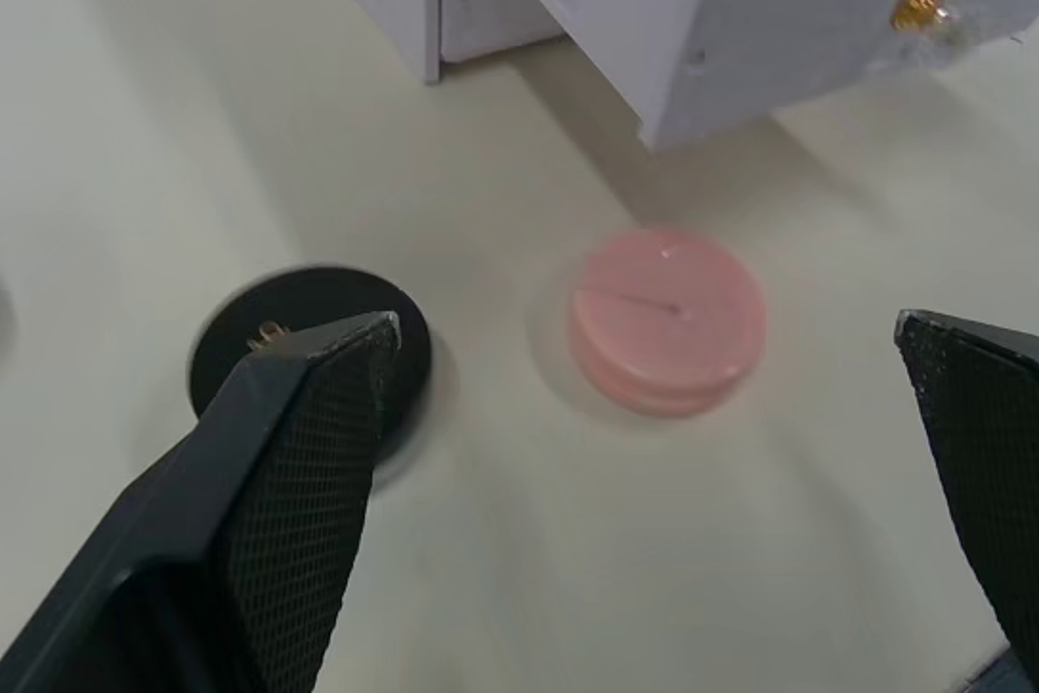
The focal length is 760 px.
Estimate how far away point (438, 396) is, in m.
0.191
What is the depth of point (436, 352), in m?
0.199
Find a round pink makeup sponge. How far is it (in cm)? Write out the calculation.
Position in the image: (665, 308)
Edge pixels: (570, 323), (764, 323)
Apparent size = 764 − 570 = 194 px
True size ≈ 5.4 cm
Depth = focal length × true size ÷ apparent size = 760 × 5.4 ÷ 194 = 21.2 cm
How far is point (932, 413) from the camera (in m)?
0.093
